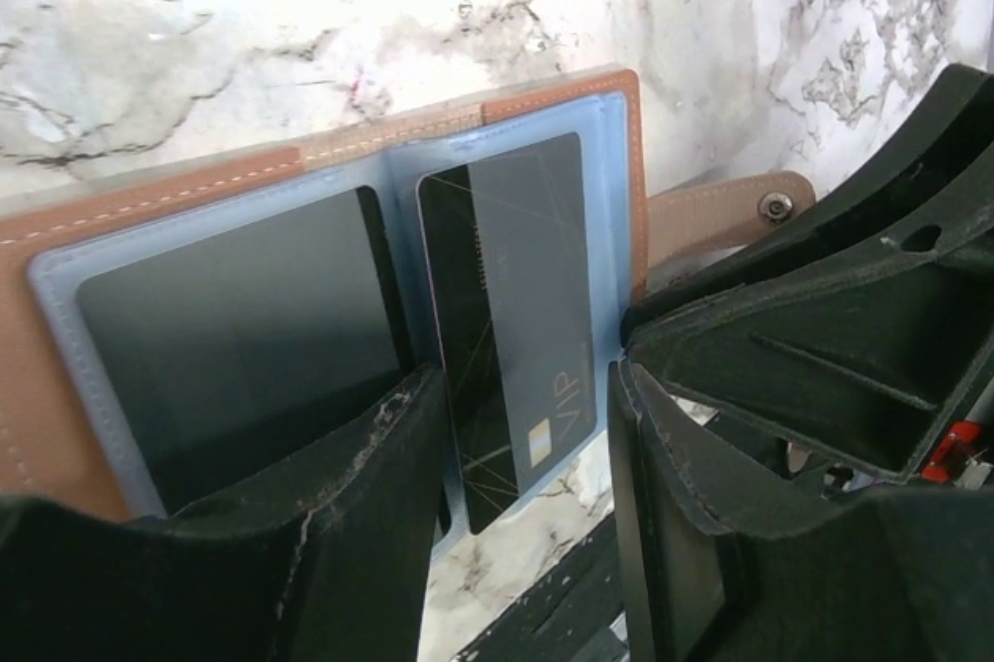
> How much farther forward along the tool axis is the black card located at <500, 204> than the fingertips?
29 millimeters
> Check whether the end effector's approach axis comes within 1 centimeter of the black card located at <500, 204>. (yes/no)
no
